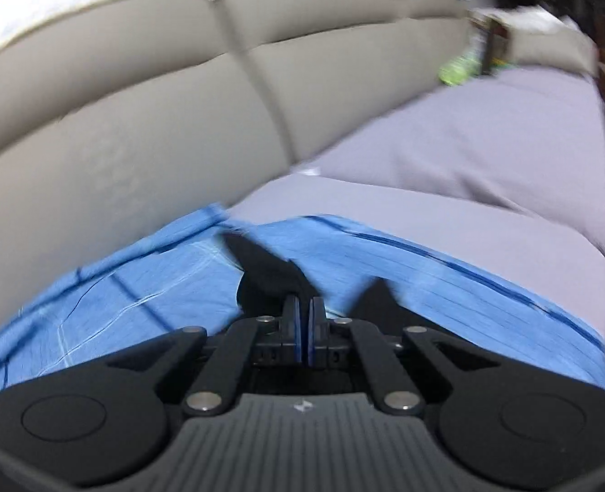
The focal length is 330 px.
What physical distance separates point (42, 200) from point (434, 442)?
498 mm

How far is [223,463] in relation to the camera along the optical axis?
4.3cm

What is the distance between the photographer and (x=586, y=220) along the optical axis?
331mm

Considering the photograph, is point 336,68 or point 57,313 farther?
point 336,68

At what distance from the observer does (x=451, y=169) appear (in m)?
0.480

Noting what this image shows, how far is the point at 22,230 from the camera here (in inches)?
13.65

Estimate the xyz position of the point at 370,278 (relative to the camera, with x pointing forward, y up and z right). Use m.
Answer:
(0.299, -0.029, 0.060)

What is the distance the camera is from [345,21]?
0.721m

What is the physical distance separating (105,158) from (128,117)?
0.073 m

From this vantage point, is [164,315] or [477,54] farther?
[477,54]

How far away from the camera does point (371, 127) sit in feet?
2.336

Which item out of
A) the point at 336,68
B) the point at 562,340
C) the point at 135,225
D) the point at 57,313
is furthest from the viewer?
the point at 336,68

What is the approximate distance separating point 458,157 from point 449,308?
0.342m

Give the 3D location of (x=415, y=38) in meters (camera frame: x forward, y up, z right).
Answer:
(0.902, 0.662, 0.369)

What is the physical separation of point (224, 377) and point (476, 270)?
0.277m

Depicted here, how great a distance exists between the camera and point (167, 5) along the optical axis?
452 millimetres

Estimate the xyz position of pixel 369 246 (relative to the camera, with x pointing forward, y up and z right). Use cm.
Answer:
(34.3, -0.1, 6.8)

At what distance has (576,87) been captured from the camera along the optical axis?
0.735 meters

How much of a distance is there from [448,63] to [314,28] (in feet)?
2.066

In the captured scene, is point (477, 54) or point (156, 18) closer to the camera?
point (156, 18)

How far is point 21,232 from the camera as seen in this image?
345mm

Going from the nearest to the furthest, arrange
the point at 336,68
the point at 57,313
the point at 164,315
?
the point at 164,315 → the point at 57,313 → the point at 336,68

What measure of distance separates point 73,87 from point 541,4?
13.064 ft
